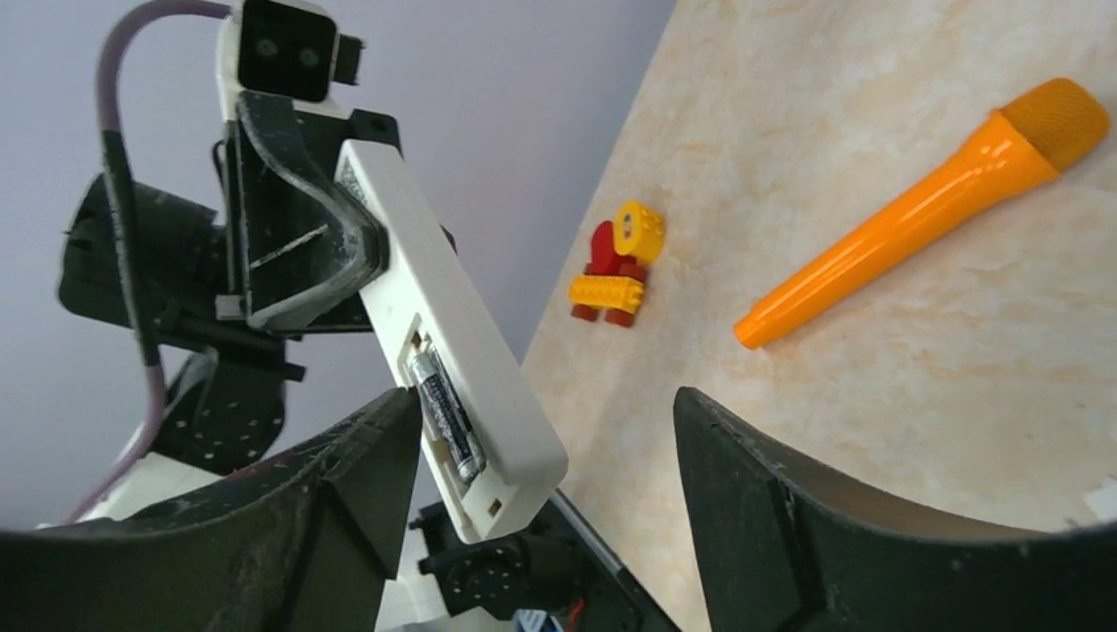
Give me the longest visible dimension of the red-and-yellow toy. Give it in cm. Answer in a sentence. I'd put the red-and-yellow toy at 13.4 cm.
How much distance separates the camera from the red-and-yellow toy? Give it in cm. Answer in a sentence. It's 57.0 cm away.
